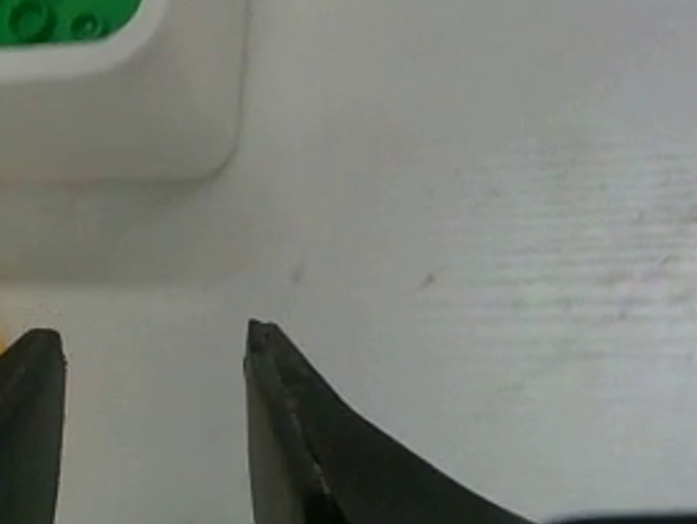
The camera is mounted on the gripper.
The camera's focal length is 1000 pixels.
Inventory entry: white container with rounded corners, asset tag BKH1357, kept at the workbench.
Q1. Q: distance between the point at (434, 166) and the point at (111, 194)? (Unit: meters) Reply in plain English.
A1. It comes to 0.087 metres.

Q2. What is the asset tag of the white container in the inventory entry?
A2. The white container's asset tag is BKH1357.

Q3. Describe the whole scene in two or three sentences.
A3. The view looks down at a pale, slightly marked surface, with two dark gripper fingers reaching in from the bottom edge. In the top left corner is part of a white object with rounded corners, with something green and studded inside its rim. A small bit of yellow or orange shows at the left edge, by the left finger.

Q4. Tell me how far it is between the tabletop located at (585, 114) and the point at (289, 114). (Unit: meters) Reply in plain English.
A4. It's about 0.073 metres.

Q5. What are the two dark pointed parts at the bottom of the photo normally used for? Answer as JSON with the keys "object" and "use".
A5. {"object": "gripper fingers", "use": "grasping and holding objects"}

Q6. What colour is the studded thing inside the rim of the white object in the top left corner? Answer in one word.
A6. Green

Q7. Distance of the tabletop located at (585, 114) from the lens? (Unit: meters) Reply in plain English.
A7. 0.250 metres.

